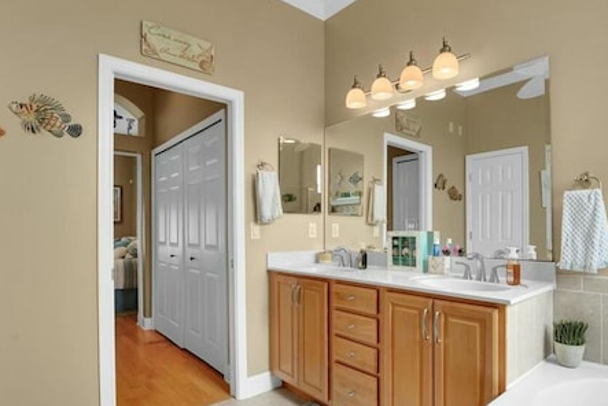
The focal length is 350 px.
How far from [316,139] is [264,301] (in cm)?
139

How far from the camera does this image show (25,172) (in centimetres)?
189

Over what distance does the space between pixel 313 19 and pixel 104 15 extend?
162 cm

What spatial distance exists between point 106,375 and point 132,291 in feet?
11.3

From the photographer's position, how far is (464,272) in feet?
6.45

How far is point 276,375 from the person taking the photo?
8.38 feet

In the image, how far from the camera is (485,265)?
1.92 metres

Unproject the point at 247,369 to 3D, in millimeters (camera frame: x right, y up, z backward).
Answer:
(-391, -1204, -2503)

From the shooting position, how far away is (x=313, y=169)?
9.70ft

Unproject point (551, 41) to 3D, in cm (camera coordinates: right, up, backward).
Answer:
(125, 81, -174)

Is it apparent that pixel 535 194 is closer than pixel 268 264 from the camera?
Yes

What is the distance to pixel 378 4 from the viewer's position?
2.70 metres

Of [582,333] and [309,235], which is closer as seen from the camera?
[582,333]

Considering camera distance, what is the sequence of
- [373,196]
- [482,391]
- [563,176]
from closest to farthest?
1. [482,391]
2. [563,176]
3. [373,196]

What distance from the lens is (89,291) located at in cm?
201

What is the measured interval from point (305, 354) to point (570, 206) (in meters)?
1.74

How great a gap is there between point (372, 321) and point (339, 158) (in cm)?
149

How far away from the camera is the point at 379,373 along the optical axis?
5.87 ft

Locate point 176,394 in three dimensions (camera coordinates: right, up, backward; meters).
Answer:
(-0.91, -1.40, -2.57)

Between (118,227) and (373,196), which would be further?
(118,227)

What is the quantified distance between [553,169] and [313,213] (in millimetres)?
1722

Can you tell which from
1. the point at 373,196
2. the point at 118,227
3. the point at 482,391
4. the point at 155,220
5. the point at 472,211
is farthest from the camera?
the point at 118,227

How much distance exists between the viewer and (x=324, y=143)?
121 inches
